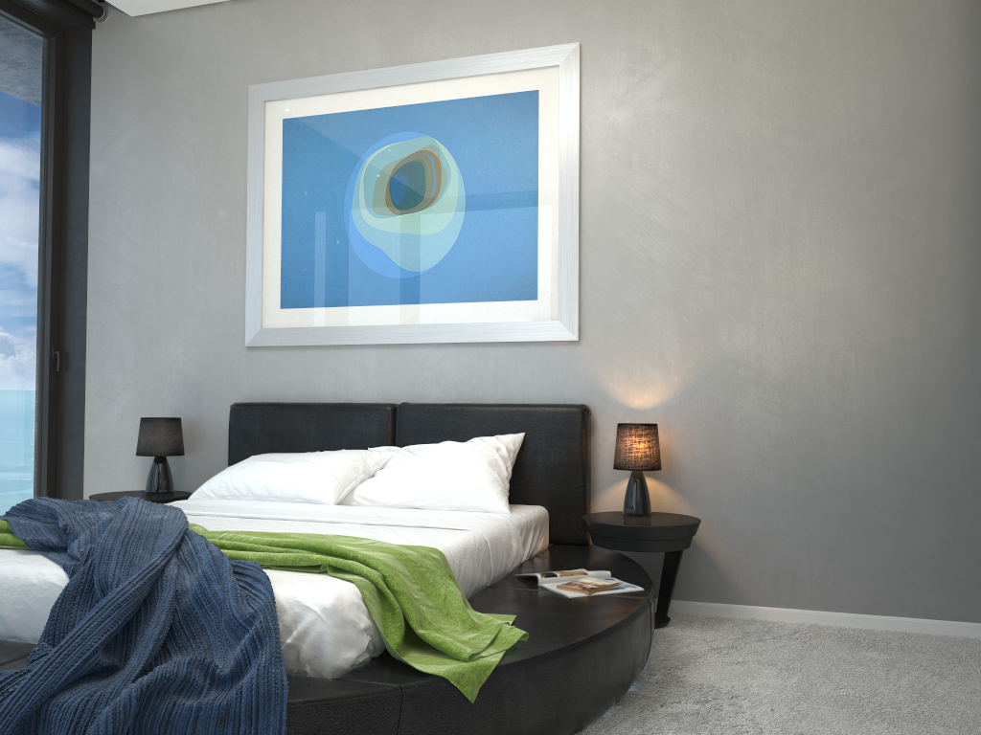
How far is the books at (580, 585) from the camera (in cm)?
302.9
